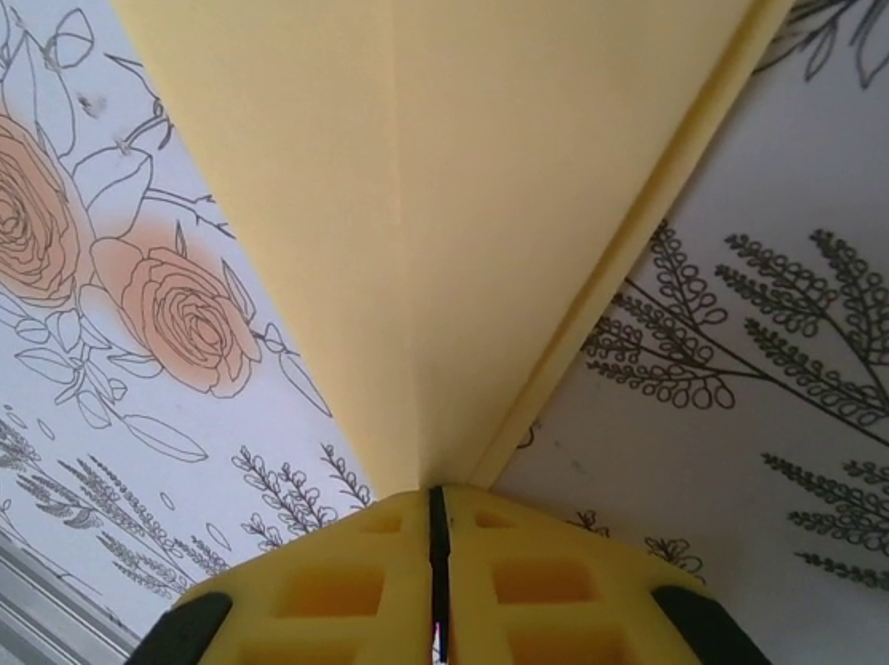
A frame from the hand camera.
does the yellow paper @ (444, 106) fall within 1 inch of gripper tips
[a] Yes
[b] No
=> b
